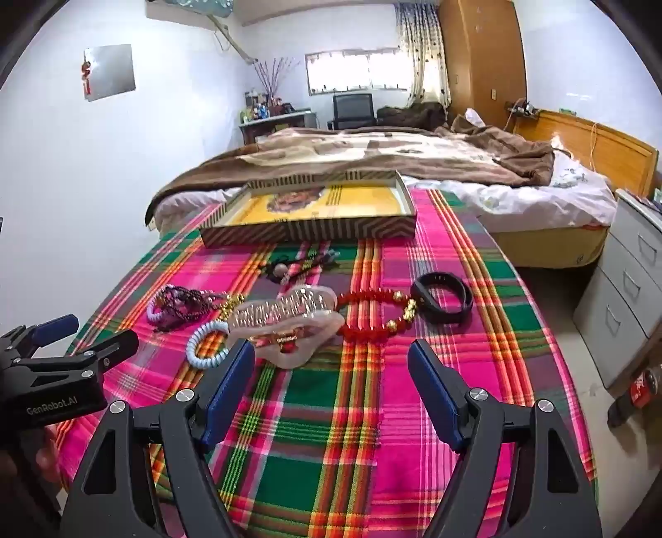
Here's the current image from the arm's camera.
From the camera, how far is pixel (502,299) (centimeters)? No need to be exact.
About 22 centimeters.
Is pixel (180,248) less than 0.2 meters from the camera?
No.
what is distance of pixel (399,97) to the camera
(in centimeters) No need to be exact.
About 218 centimeters.
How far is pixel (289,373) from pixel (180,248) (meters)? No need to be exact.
About 0.33 meters.
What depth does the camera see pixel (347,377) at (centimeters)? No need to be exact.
About 18 centimeters.
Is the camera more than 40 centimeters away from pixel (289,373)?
No.
